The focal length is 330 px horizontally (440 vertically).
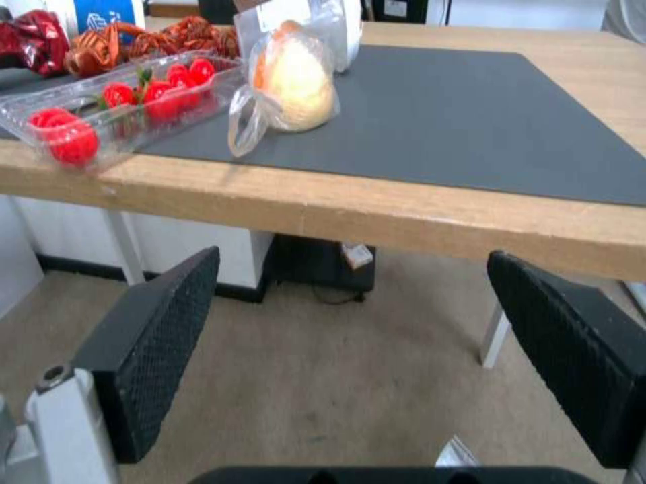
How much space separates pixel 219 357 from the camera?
1.02 metres

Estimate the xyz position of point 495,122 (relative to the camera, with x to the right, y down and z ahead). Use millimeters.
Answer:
(154, -82, 292)

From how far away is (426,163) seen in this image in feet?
0.79

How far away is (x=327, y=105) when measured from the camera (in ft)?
0.95

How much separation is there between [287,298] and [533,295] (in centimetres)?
113.1

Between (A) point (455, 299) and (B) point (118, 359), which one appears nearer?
(B) point (118, 359)

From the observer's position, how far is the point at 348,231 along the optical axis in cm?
20.7

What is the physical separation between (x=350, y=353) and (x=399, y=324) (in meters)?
0.20

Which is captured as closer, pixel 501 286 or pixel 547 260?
pixel 501 286

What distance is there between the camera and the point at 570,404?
85 millimetres

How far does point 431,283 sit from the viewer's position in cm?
126.3

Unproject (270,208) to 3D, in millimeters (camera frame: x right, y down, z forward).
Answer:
(-35, -18, 214)

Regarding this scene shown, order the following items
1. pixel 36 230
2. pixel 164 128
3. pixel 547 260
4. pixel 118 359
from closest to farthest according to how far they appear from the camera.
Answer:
pixel 118 359 < pixel 547 260 < pixel 164 128 < pixel 36 230

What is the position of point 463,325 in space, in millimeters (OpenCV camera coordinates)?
(481, 209, 1130)

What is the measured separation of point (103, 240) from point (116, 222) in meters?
0.23

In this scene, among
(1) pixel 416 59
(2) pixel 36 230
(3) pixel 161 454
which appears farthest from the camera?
(2) pixel 36 230

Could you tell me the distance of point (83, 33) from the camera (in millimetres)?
418

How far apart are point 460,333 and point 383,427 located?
0.40 meters

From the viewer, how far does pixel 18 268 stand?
117.3 cm

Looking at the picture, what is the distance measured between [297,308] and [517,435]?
0.71m

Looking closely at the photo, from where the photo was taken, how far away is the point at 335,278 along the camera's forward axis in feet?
3.85

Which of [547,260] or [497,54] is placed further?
[497,54]

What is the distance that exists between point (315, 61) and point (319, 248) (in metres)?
1.01
